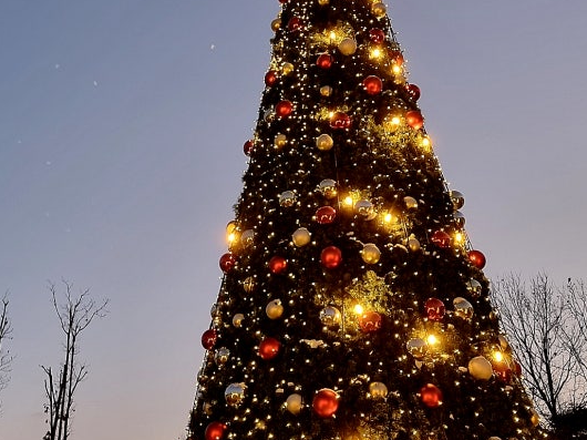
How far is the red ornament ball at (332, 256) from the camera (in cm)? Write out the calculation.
Edge pixels: (331, 246), (331, 269)
True span ≈ 13.6 cm
Span in the image = 269 - 246 = 23 px
Focal length ≈ 540 px
Depth = focal length · true span / span in the image = 540 · 13.6 / 23 = 319.3 cm
